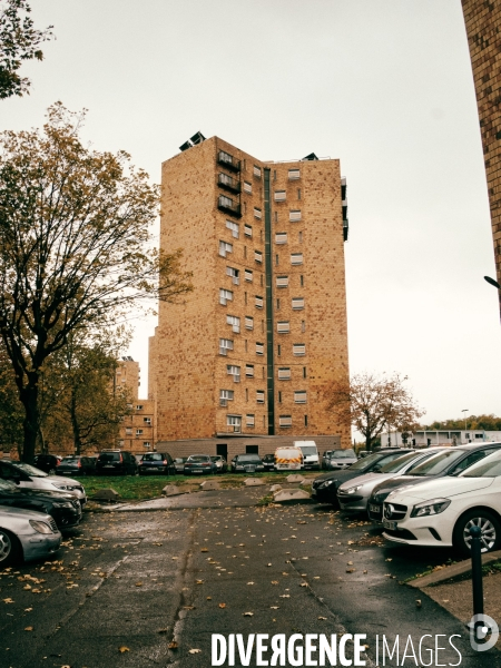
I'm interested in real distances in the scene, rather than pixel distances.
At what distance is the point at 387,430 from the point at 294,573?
46.9 m

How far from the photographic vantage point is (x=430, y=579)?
743 cm

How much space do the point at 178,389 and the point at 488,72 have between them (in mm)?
45063

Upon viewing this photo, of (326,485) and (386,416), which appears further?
(386,416)

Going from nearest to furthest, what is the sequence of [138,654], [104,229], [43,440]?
[138,654] < [104,229] < [43,440]

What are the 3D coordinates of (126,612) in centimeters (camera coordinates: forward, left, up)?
(673, 138, -310)

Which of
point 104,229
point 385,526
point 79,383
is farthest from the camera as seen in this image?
point 79,383

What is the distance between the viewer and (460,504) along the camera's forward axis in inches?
347

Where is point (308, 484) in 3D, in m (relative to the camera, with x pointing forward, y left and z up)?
(23.12, -2.23, -5.76)

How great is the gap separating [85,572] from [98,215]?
16.2 metres

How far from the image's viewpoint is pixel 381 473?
14.5 m

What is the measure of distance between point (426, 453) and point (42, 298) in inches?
622

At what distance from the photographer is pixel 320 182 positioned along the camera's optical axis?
60.0 metres

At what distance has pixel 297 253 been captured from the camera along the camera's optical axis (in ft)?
194

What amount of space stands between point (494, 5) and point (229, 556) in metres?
9.91

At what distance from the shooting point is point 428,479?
10344 millimetres

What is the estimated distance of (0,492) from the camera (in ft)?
37.4

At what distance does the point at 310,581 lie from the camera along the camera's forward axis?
321 inches

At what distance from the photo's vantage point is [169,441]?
170 ft

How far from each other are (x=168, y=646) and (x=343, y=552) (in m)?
5.41

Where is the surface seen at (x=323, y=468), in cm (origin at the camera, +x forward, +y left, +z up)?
(3991, -481, -884)

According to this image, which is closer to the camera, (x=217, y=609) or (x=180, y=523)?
(x=217, y=609)
